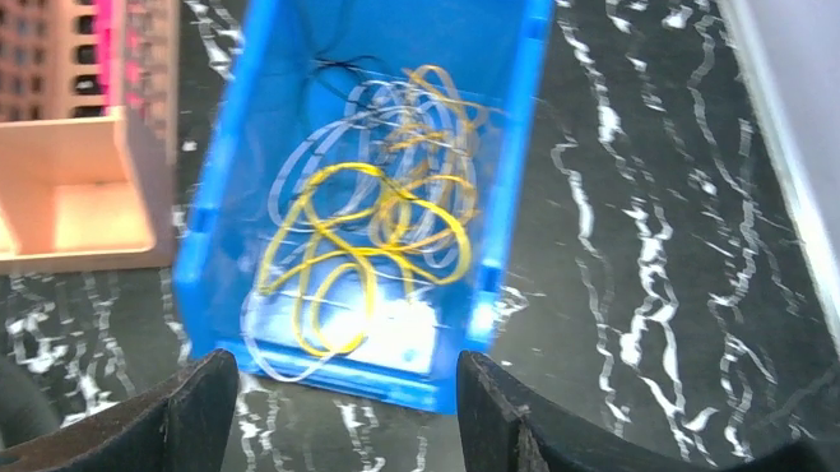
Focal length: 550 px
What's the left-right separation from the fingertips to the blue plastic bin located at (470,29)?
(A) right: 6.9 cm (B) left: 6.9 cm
(A)
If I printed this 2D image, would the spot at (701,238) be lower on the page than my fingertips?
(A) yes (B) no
(B)
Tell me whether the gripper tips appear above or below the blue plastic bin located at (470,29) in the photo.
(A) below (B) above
(A)
